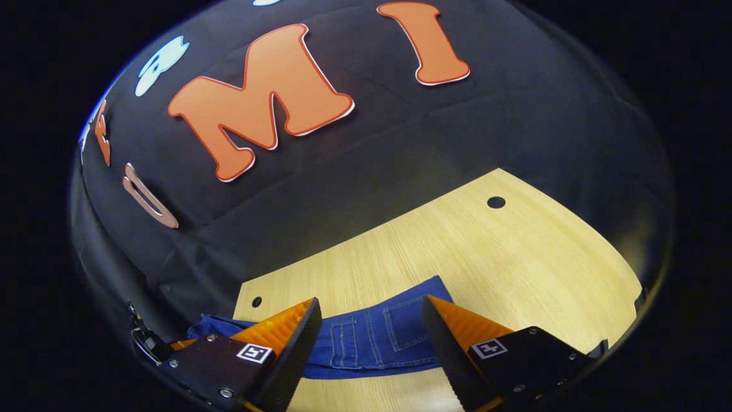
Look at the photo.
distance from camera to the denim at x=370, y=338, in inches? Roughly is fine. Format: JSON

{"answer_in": 12}

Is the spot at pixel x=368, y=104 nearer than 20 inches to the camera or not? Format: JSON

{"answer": true}

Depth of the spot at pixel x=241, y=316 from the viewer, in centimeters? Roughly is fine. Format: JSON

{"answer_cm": 54}

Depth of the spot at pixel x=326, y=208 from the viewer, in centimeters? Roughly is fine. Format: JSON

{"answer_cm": 54}

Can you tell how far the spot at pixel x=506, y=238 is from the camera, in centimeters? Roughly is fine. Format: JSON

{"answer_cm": 38}

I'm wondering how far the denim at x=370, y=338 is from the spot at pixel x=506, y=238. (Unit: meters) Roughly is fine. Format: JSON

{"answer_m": 0.38}

